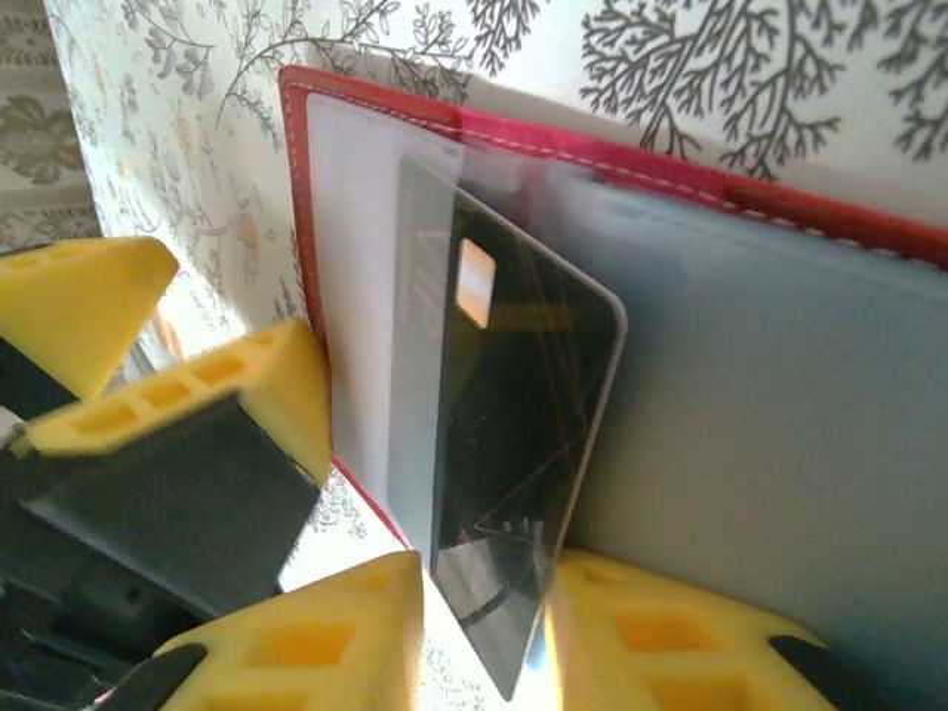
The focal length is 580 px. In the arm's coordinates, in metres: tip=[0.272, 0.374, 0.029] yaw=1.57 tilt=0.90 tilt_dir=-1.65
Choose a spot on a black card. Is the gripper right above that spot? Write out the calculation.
Black card: at (519, 430)
Where the gripper would land: (515, 557)
Error right in the picture ≈ 0.000 m
Error up in the picture ≈ 0.024 m
Picture right, in the arm's axes = (cos(yaw), sin(yaw)) = (cos(1.57), sin(1.57)) = (0.001, 1.000)
Picture up, in the arm's axes = (-sin(yaw), cos(yaw)) = (-1.000, 0.001)
Move = error right * picture right + error up * picture up = 0.000 * (0.001, 1.000) + 0.024 * (-1.000, 0.001) = (-0.024, 0.000) m
Goal = tip + move = (0.272, 0.374) + (-0.024, 0.000) = (0.248, 0.374) m
Distance to move = sqrt((-0.024)^2 + 0.000^2) = 0.024 m
Lined up (within 0.02 m)? 0.024 >= 0.02, so no
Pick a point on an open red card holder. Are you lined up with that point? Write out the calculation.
Open red card holder: at (593, 156)
Where the gripper would land: (515, 557)
Error right in the picture ≈ 0.007 m
Error up in the picture ≈ 0.064 m
Picture right, in the arm's axes = (cos(yaw), sin(yaw)) = (cos(1.57), sin(1.57)) = (0.001, 1.000)
Picture up, in the arm's axes = (-sin(yaw), cos(yaw)) = (-1.000, 0.001)
Move = error right * picture right + error up * picture up = 0.007 * (0.001, 1.000) + 0.064 * (-1.000, 0.001) = (-0.064, 0.007) m
Goal = tip + move = (0.272, 0.374) + (-0.064, 0.007) = (0.208, 0.381) m
Distance to move = sqrt((-0.064)^2 + 0.007^2) = 0.064 m
Lined up (within 0.02 m)? 0.064 >= 0.02, so no
